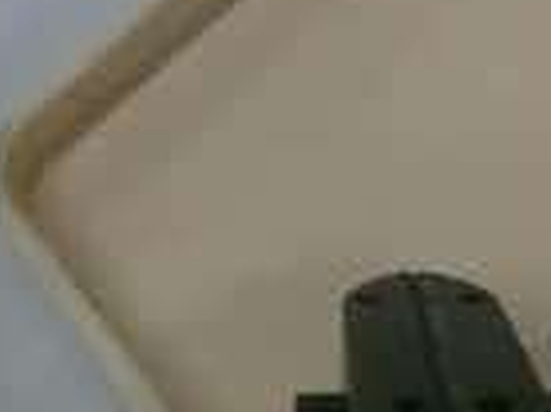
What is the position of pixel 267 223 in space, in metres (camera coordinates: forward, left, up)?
(0.125, 0.001, -0.003)

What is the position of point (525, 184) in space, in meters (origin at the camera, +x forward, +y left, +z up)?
(0.119, -0.035, 0.003)

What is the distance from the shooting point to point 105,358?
0.411 feet

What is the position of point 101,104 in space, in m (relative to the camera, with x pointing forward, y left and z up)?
(0.135, 0.026, 0.015)

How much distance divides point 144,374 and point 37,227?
1.11 inches

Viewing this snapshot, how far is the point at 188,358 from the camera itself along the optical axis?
4.85 inches

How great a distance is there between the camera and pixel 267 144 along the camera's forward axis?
12.8 cm

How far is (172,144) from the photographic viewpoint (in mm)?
131

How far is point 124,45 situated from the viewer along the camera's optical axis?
5.38 inches

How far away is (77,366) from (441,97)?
0.066m

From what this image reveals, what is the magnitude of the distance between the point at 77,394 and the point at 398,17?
0.237 ft

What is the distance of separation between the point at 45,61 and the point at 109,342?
4.6 cm

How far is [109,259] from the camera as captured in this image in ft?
0.424

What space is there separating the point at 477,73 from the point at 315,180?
28 mm

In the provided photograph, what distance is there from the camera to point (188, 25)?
0.444 ft

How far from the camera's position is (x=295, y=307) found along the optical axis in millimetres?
122

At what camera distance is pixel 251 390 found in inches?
4.72

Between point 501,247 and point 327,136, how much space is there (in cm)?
3.0
